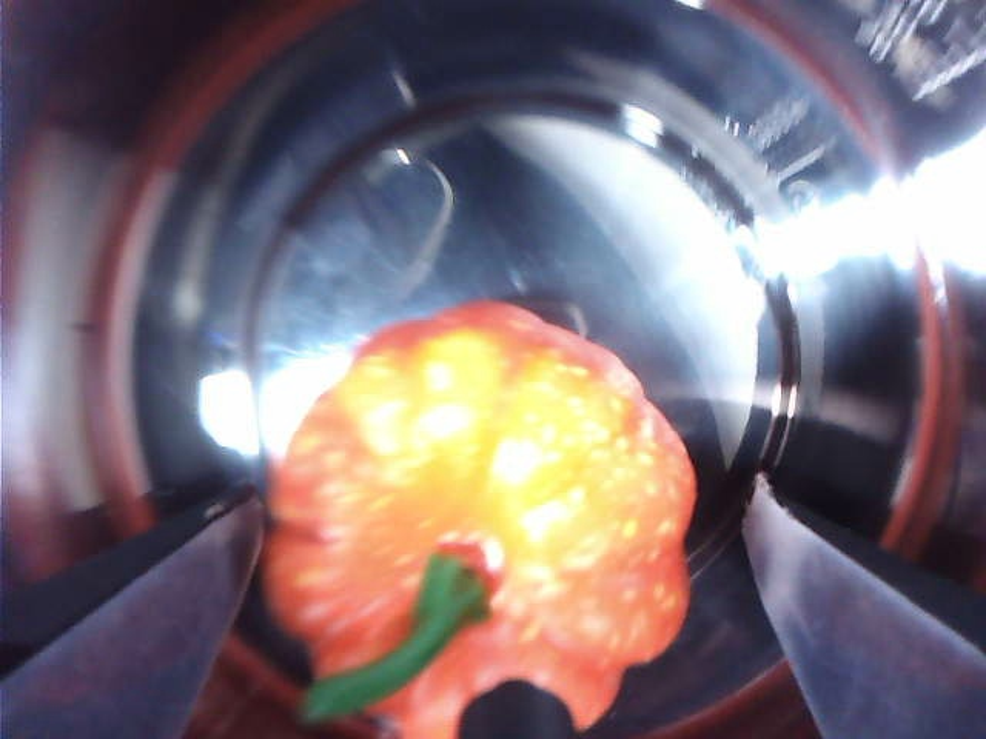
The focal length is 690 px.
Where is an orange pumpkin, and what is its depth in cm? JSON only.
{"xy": [479, 447], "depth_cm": 10.2}
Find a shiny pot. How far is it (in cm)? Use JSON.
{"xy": [617, 185], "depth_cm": 14.2}
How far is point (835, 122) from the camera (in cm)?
13.0
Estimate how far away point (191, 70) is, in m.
0.117
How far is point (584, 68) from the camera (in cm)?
13.7
